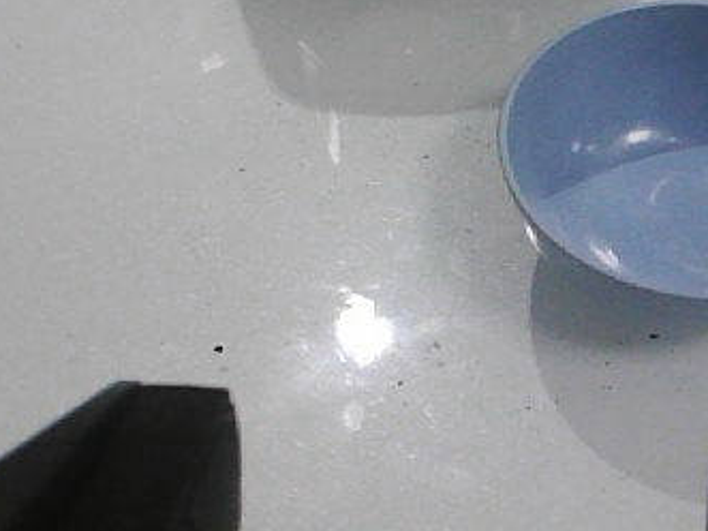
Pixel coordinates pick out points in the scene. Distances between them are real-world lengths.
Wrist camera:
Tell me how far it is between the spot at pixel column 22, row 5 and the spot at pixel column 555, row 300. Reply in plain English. Best guess: 0.29 m.
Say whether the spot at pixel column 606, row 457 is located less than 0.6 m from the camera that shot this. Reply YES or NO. YES
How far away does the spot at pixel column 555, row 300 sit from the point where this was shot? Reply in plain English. The depth is 0.38 m.
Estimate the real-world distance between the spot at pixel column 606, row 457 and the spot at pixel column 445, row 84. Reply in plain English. 0.18 m or so.
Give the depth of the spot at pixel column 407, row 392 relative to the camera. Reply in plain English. That's 0.37 m.
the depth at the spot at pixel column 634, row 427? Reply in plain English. Estimated at 0.35 m.
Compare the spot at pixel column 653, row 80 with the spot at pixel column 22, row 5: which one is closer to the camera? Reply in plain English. It looks like the spot at pixel column 653, row 80 is nearer.
